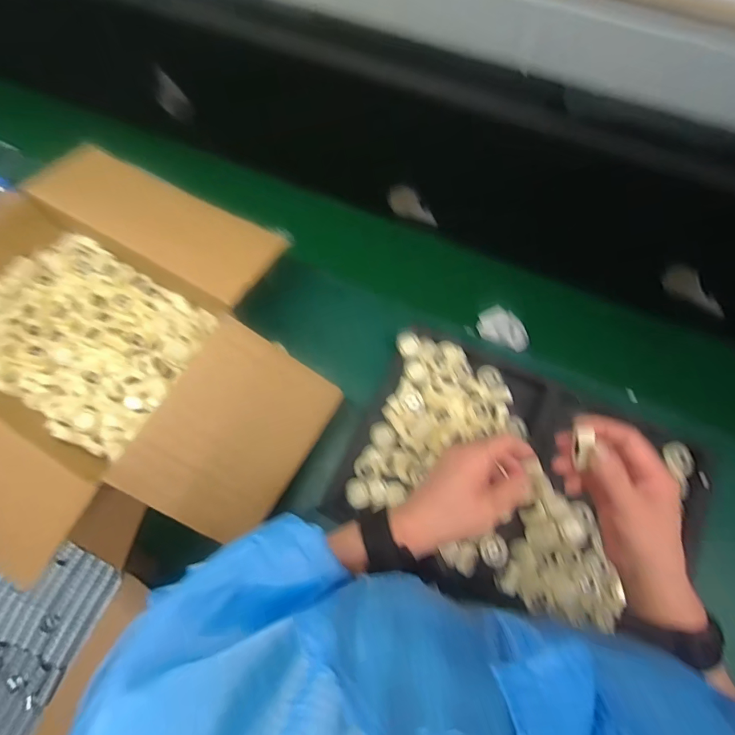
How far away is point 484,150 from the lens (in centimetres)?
82.9

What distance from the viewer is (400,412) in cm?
54.4

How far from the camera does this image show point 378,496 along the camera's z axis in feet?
1.73

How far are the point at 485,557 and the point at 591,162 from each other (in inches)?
24.52

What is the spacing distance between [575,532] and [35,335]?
0.72 m

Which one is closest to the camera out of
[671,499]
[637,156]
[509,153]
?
[671,499]

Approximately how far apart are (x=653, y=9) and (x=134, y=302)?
1.934 ft

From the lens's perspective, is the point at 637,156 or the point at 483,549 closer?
the point at 483,549

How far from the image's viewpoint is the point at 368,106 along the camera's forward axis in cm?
90.0

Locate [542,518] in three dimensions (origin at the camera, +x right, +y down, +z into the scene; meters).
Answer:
(0.207, 0.178, 0.506)

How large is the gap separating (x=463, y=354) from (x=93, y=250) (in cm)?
51.0

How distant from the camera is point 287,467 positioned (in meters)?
0.52

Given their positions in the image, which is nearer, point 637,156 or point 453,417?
point 453,417

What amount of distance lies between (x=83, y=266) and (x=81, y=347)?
0.11 metres

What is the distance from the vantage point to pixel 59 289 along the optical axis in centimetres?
57.2

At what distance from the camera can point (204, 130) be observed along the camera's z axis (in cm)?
93.6

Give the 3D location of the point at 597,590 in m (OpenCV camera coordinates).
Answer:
(0.259, 0.251, 0.484)

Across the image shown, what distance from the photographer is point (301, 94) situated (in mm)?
912

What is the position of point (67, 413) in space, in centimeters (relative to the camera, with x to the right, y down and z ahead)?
(-37.2, 5.7, 53.2)

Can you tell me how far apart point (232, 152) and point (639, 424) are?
3.124ft

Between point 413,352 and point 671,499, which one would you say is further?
point 413,352

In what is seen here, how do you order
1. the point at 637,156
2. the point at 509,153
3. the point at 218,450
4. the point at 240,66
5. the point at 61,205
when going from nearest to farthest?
the point at 218,450
the point at 61,205
the point at 637,156
the point at 509,153
the point at 240,66

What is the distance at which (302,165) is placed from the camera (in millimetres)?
984
